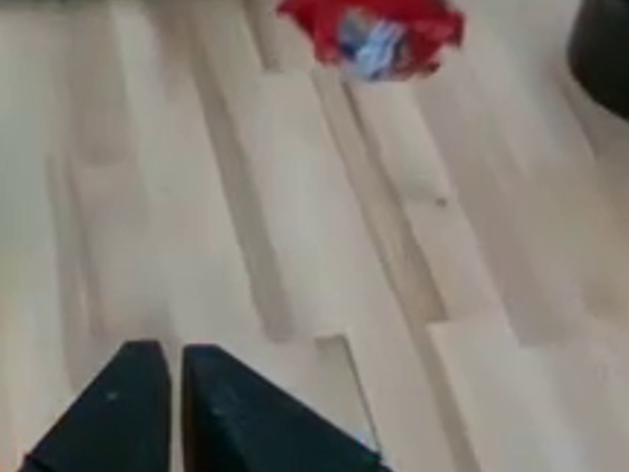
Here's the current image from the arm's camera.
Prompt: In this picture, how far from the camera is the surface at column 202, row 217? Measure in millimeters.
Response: about 540 mm

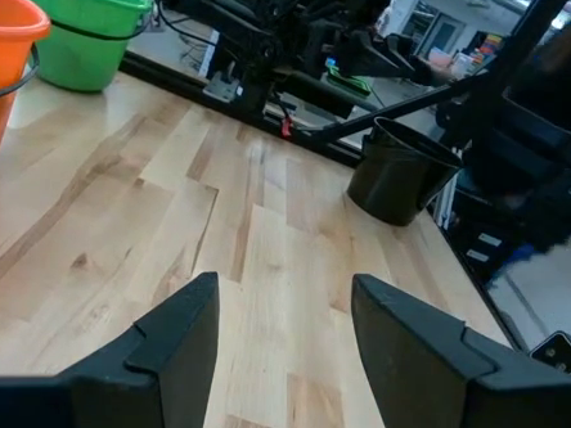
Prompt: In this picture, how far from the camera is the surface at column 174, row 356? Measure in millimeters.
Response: about 63 mm

